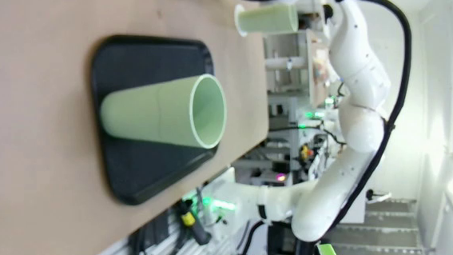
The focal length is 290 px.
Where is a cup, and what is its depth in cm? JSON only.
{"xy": [180, 111], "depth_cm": 30.8}
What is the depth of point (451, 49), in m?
2.99
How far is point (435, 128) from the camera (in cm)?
377.2
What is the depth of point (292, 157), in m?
2.29
